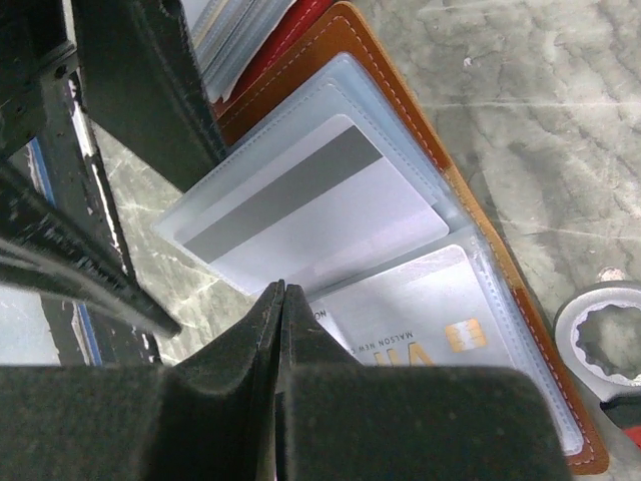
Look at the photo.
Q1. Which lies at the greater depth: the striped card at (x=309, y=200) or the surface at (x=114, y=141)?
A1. the surface at (x=114, y=141)

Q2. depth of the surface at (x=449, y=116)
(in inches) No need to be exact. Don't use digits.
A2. six inches

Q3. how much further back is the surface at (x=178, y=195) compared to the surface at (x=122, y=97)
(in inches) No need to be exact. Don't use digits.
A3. three inches

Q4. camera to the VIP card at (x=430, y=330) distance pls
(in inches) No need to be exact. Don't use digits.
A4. five inches

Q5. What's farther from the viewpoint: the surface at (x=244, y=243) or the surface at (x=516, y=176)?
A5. the surface at (x=244, y=243)

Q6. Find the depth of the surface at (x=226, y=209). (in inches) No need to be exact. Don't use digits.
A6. six inches

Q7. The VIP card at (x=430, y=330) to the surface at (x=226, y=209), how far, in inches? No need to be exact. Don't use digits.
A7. three inches

